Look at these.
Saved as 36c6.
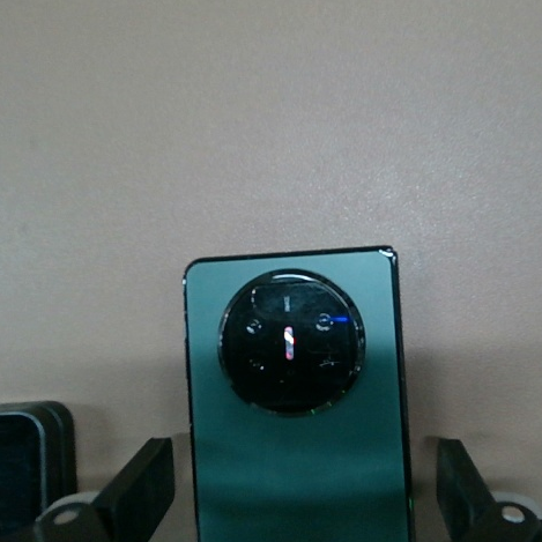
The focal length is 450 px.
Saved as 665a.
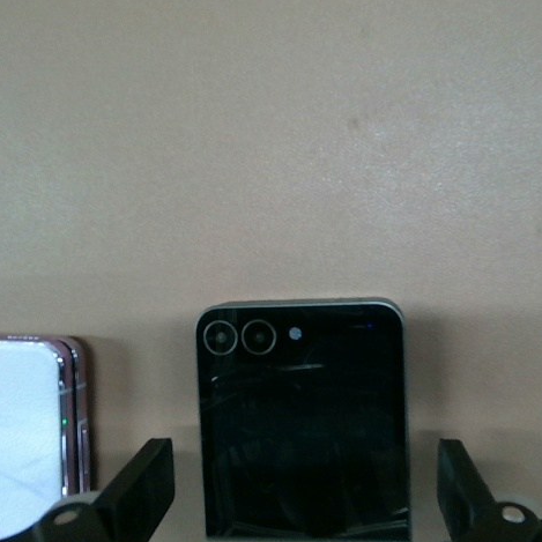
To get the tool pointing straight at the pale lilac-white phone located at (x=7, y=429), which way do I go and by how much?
left 106 mm / up 9 mm
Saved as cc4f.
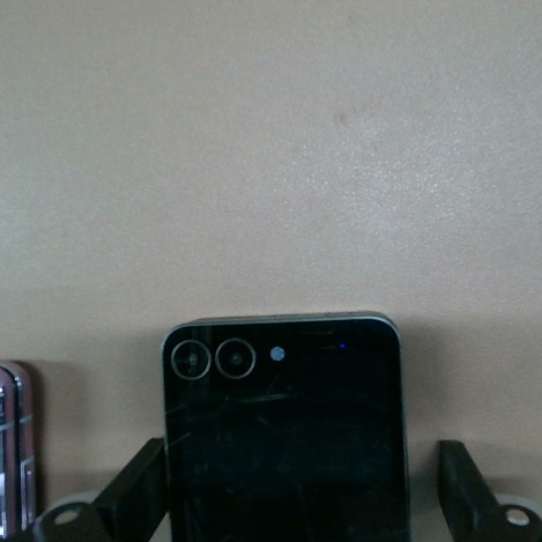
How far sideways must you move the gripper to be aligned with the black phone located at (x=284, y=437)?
left 4 mm
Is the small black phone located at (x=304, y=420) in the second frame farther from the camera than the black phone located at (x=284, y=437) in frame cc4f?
yes
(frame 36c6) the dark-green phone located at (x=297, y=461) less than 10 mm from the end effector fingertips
no
